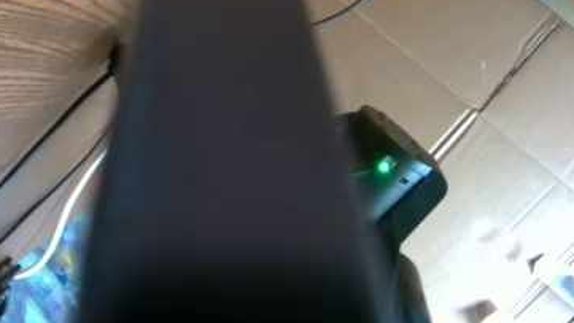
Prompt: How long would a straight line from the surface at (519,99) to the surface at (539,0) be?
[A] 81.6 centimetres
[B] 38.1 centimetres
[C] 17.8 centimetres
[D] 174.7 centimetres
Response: [C] 17.8 centimetres

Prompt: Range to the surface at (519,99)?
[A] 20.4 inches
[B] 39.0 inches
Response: [B] 39.0 inches

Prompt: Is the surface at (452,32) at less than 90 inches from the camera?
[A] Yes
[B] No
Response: [A] Yes

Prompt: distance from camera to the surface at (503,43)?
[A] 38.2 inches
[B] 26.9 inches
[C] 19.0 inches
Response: [A] 38.2 inches

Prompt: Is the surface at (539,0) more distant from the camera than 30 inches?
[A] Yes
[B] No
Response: [A] Yes

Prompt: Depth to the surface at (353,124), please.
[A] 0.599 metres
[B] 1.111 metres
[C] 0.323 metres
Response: [C] 0.323 metres

